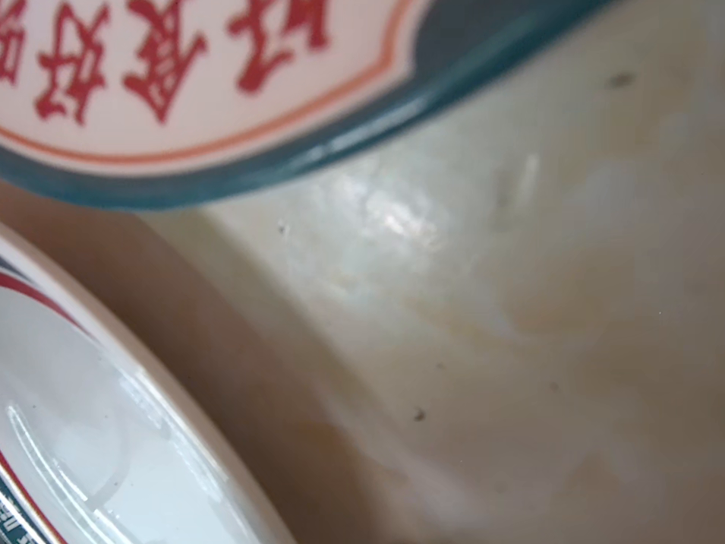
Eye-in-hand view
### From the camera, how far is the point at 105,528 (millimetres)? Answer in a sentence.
The depth of the point at 105,528 is 149 millimetres.

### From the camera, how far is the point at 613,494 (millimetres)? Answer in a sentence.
The depth of the point at 613,494 is 65 millimetres.

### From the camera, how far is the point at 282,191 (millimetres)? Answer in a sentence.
The depth of the point at 282,191 is 66 millimetres.

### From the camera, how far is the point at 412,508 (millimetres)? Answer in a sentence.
The depth of the point at 412,508 is 83 millimetres.

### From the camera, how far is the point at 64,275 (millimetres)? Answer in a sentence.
The depth of the point at 64,275 is 68 millimetres.

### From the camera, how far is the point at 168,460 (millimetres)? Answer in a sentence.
The depth of the point at 168,460 is 109 millimetres.

